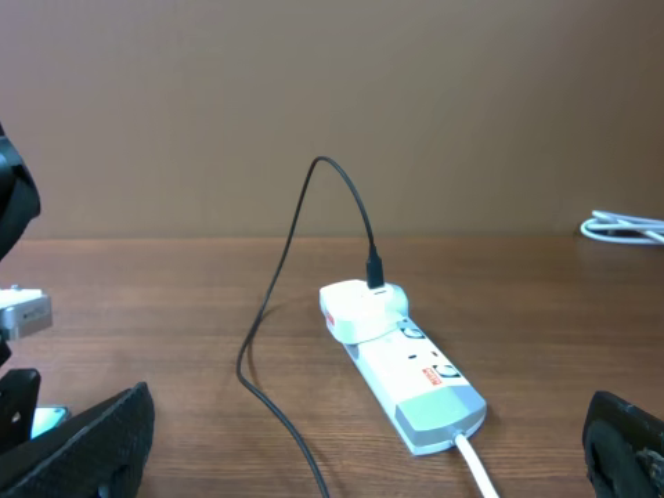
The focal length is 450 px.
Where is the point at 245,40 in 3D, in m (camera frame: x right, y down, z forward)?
(-0.104, -0.253, 0.553)

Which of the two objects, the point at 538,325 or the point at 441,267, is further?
the point at 441,267

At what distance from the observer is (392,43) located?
1.778 ft

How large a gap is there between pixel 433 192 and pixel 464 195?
44 millimetres

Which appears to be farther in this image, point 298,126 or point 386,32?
point 298,126

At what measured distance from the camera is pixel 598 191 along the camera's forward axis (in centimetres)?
60.3

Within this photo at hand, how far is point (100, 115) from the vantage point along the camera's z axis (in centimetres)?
60.5

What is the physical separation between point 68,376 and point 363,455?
0.865 feet

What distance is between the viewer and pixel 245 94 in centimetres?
58.1

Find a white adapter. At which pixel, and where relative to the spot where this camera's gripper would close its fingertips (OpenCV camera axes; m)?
(363,307), offset (0.019, 0.014, 0.279)

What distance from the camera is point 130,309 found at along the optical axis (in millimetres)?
495

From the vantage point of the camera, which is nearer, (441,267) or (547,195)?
(441,267)

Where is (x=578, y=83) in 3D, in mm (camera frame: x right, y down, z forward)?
(316, -212, 545)

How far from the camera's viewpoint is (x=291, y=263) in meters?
0.579

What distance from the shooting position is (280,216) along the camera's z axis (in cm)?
65.1

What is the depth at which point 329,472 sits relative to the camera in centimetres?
29.7

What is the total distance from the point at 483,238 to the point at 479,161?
0.109m

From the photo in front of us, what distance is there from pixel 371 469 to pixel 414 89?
1.467 ft

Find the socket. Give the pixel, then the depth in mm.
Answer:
(401,363), 354 mm
